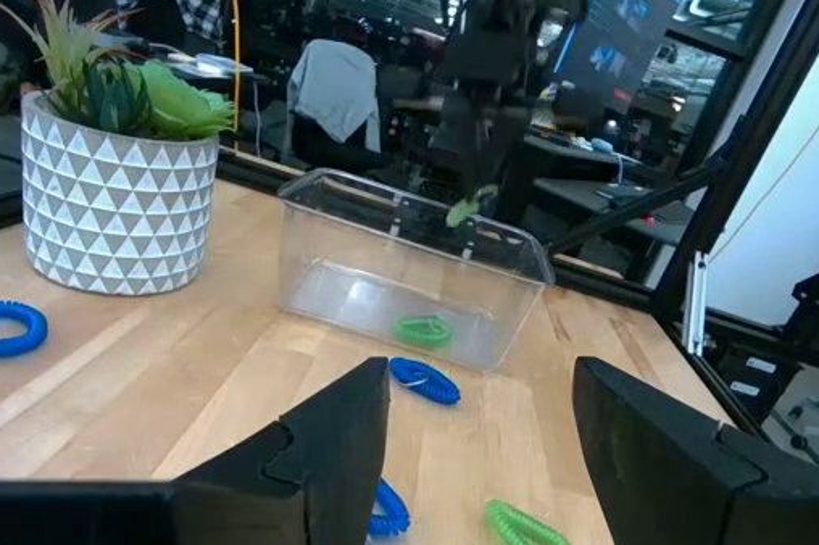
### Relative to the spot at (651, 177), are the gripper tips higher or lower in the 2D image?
Lower

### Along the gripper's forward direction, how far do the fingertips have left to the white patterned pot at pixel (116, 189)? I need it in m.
About 0.27 metres

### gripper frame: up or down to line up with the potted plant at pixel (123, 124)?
Up

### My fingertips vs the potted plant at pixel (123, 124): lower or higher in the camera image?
Lower

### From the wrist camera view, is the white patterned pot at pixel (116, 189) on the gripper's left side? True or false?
True

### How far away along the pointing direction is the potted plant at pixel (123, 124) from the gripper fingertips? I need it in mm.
About 280 millimetres

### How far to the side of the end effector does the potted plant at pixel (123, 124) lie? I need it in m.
Left: 0.23 metres

